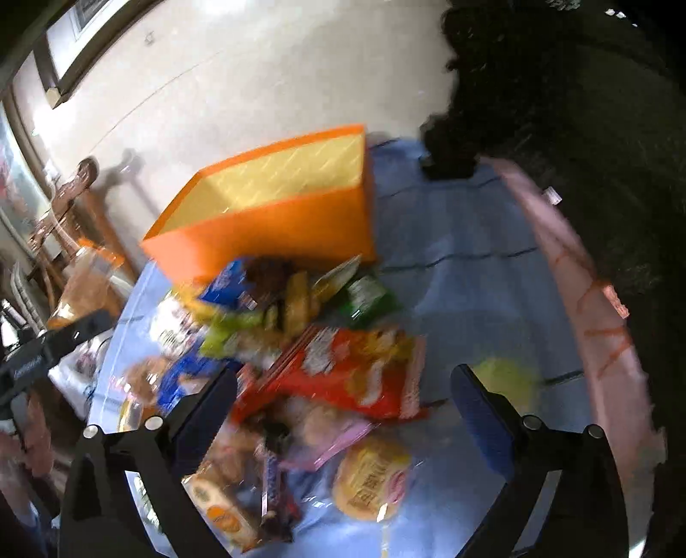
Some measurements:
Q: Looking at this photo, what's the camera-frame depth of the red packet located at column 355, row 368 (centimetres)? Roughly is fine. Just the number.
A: 21
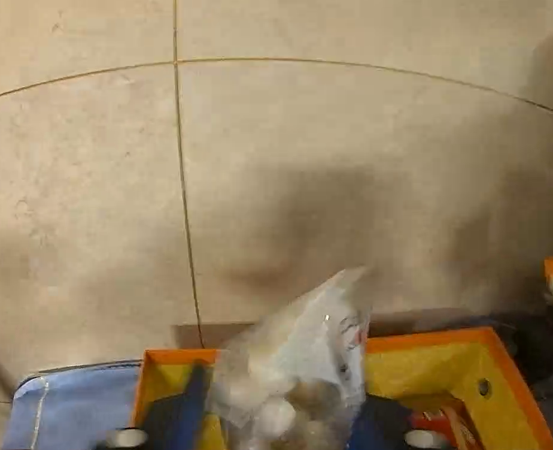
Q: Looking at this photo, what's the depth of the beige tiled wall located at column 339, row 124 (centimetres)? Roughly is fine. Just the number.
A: 25
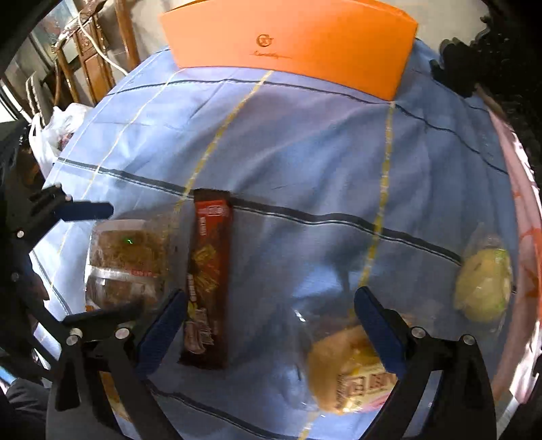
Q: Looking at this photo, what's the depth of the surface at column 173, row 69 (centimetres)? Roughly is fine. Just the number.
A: 25
